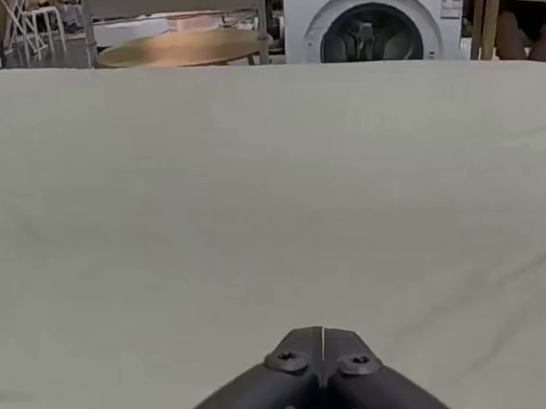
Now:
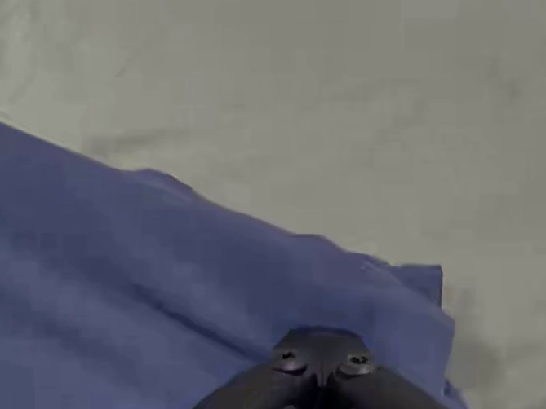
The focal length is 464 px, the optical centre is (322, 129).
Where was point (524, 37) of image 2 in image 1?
[261, 330]
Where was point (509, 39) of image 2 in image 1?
[249, 332]
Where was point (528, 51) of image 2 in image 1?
[260, 343]
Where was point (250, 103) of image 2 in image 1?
[65, 380]
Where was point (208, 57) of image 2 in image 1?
[43, 336]
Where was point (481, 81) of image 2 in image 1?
[216, 372]
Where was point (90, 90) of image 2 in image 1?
out of view
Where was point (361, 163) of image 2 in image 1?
out of view
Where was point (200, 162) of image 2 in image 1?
out of view
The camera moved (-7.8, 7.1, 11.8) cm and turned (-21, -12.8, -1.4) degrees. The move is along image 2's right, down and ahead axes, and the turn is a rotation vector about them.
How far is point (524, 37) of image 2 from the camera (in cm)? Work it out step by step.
Same point in image 1: (261, 330)
Lens distortion: too large to triangulate
Depth by eye ≈ 22.7 cm
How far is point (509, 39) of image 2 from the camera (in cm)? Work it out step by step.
Same point in image 1: (249, 332)
Lens distortion: too large to triangulate
Depth by eye ≈ 22.8 cm
